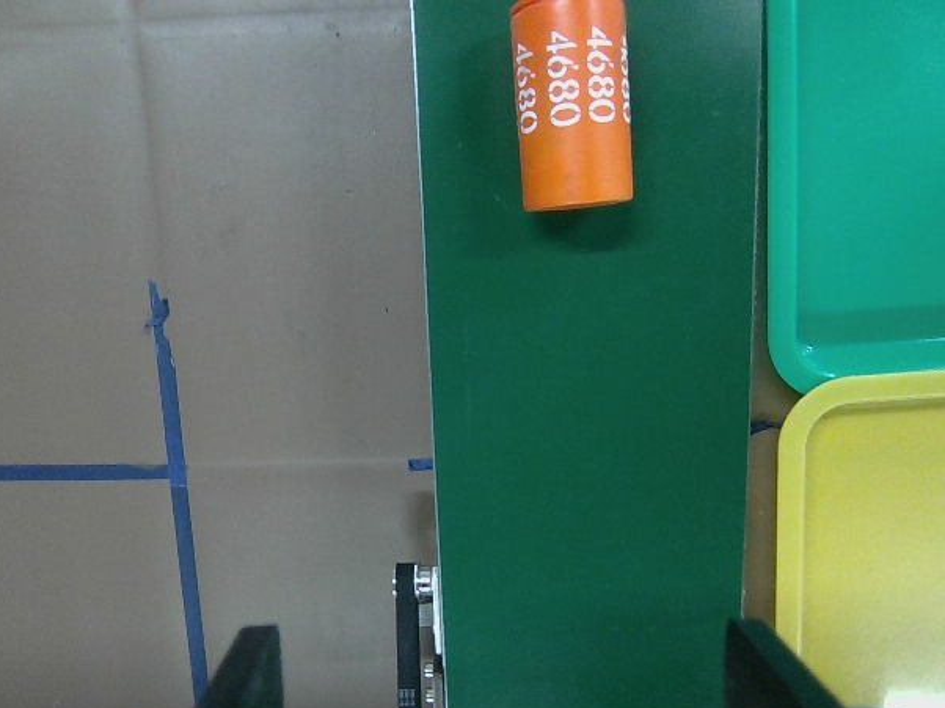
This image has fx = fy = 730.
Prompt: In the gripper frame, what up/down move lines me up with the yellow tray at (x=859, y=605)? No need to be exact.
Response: Go 0.10 m down.

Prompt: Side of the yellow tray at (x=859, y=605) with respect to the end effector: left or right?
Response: I'd say right.

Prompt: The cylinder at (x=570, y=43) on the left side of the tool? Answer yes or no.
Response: No

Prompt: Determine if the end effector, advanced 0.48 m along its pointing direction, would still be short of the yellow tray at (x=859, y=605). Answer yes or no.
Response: No

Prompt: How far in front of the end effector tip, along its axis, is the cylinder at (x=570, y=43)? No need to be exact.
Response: 0.13 m along the approach axis.

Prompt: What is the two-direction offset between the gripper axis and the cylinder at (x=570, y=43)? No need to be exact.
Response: Go 0.03 m right and 0.17 m up.

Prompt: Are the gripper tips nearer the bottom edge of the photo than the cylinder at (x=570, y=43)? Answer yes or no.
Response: Yes.

